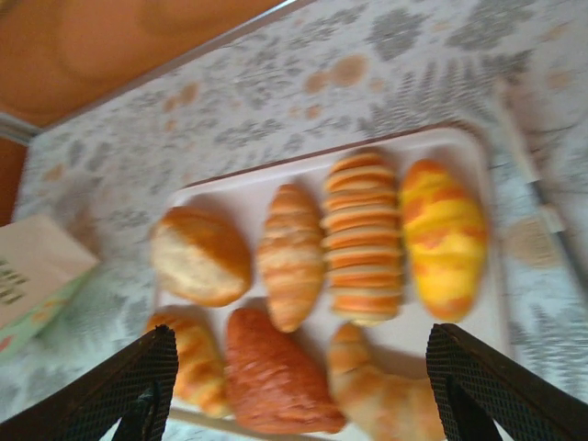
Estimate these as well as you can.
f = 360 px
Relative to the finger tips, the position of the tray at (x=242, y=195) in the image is higher.
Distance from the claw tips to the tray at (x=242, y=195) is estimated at 34 cm.
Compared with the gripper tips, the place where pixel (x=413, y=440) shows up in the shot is lower.
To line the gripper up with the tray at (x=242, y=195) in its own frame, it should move 7 cm left and 9 cm down.
